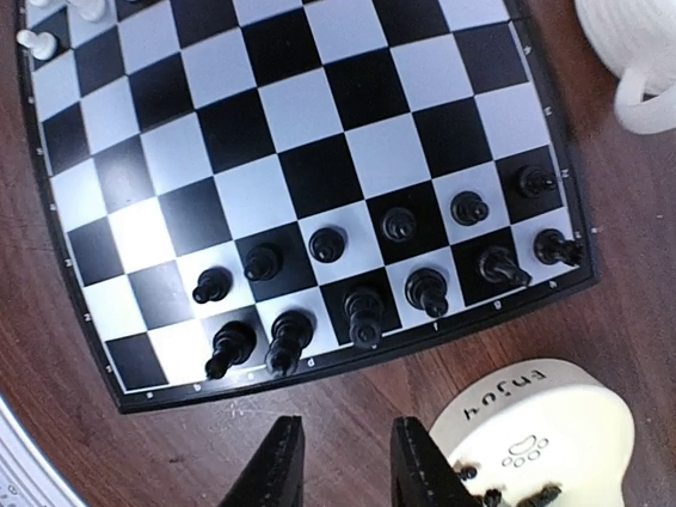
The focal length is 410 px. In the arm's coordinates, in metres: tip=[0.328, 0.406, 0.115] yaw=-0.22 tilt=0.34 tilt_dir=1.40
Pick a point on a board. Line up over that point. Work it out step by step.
Board: pixel (295, 91)
Going straight down, the gripper lands at: (349, 326)
Gap right in the image ≈ -0.023 m
Gap up in the image ≈ 0.107 m
Image right, in the arm's axes = (cos(yaw), sin(yaw)) = (cos(-0.22), sin(-0.22)) = (0.976, -0.218)
Image up, in the arm's axes = (-sin(yaw), cos(yaw)) = (0.218, 0.976)
Move = gap right × image right + gap up × image up = -0.023 × (0.976, -0.218) + 0.107 × (0.218, 0.976) = (0.001, 0.109) m
Goal = tip + move = (0.328, 0.406) + (0.001, 0.109) = (0.329, 0.515) m
Length of the move = √(0.001² + 0.109²) = 0.109 m
Lined up already (within 0.02 m)? 0.109 ≥ 0.02, so no
